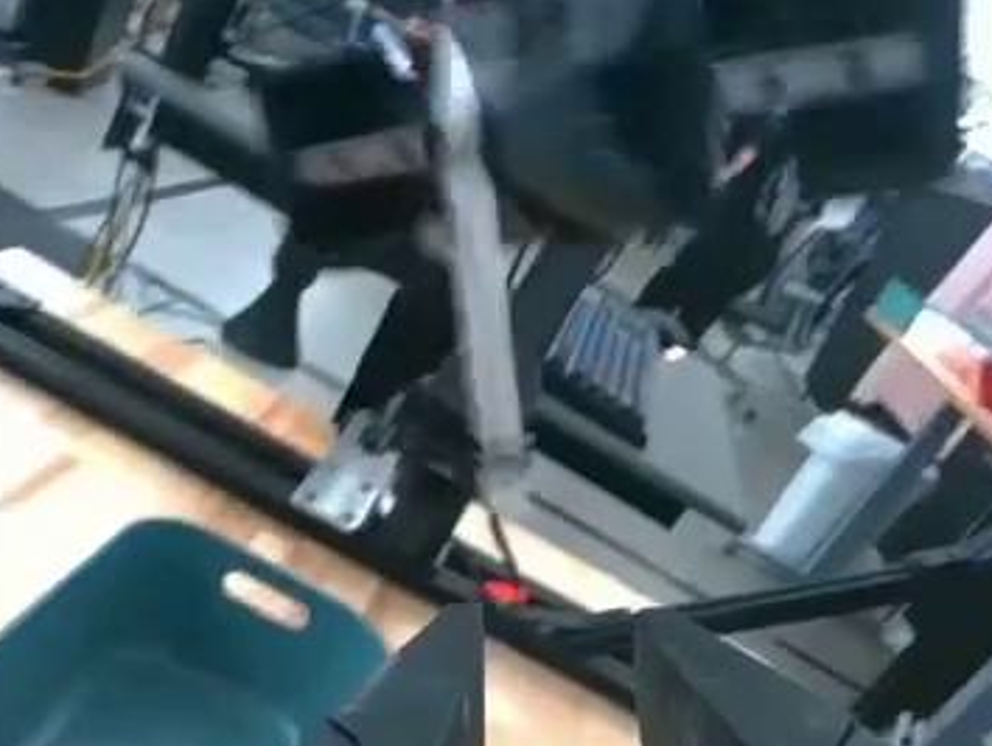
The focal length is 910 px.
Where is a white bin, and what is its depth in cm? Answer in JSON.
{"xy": [856, 452], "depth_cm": 349.1}
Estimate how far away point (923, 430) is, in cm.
333.8
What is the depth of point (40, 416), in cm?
59.7
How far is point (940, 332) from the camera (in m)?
3.216
